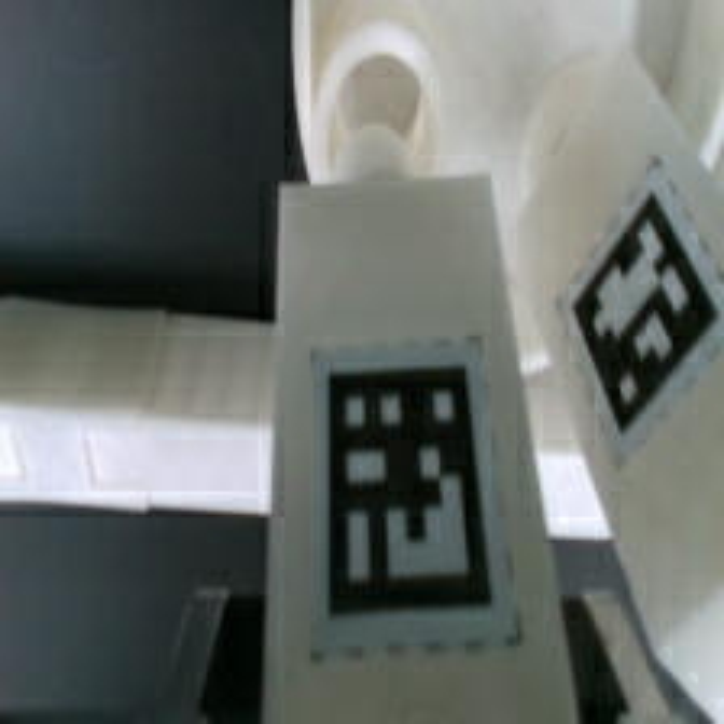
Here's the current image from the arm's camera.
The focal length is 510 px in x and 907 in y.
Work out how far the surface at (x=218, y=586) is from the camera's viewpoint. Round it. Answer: Approx. 8 inches.
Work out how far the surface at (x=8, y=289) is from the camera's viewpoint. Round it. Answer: Approx. 6 inches.
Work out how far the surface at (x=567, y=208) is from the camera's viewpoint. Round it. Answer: Approx. 5 inches.
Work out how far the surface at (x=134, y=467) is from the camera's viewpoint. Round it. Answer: Approx. 6 inches.
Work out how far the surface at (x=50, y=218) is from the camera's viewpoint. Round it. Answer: Approx. 6 inches.
